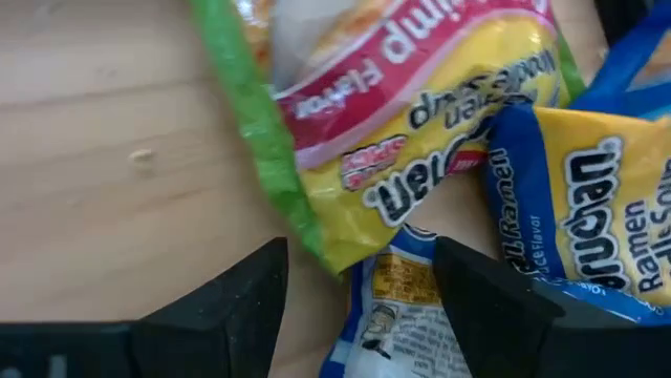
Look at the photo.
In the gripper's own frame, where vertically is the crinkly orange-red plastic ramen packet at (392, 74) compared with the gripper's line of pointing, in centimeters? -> The vertical component of the crinkly orange-red plastic ramen packet's offset from the gripper axis, in the wrist image, is 5.3 centimetres up.
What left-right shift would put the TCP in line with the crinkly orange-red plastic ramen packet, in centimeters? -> With respect to the gripper tips, the lateral displacement of the crinkly orange-red plastic ramen packet is 0.5 centimetres to the right.
